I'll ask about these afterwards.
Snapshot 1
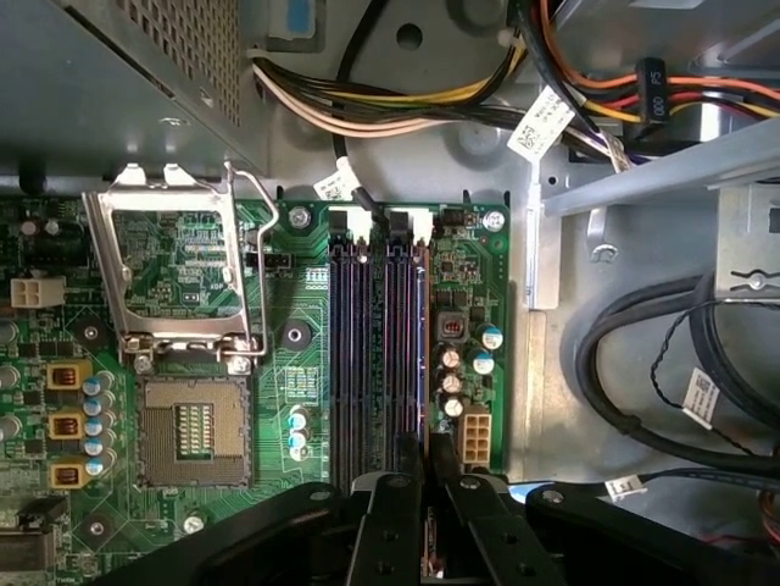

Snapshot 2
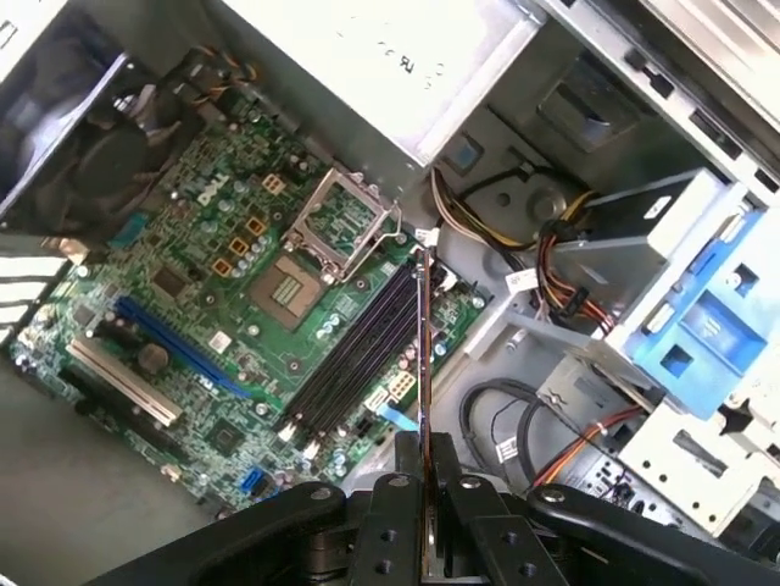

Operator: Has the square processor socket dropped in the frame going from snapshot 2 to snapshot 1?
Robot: yes
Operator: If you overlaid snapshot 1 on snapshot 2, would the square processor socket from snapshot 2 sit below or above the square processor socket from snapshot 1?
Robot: above
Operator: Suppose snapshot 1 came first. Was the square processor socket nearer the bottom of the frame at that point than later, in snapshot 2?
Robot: yes
